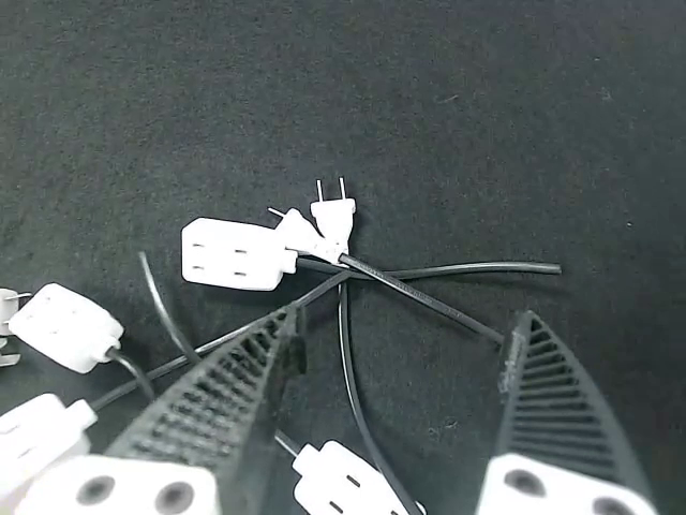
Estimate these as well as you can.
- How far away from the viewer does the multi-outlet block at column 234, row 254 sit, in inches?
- 9.4 inches
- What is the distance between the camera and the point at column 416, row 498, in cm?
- 20.8 centimeters
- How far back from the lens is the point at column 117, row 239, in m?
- 0.275 meters
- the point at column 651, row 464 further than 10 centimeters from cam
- Yes
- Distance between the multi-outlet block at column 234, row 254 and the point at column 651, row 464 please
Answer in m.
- 0.205 meters
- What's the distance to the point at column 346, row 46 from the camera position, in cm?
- 31.5 centimeters
